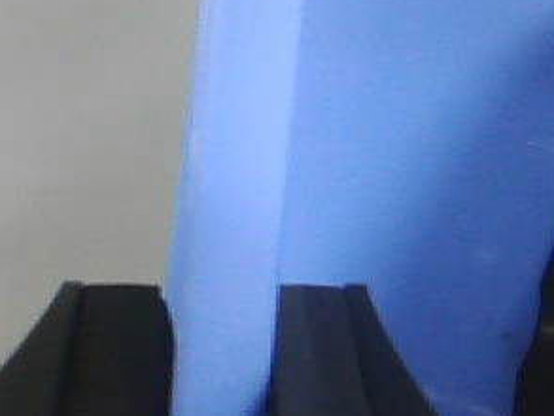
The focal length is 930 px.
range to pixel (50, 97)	41.5 in
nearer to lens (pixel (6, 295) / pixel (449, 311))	pixel (449, 311)
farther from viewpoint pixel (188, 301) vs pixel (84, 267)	pixel (84, 267)
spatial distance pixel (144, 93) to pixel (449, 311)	40.0 in
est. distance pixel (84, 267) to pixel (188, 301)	40.9 in
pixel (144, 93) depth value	46.9 in
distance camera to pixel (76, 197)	45.1 in
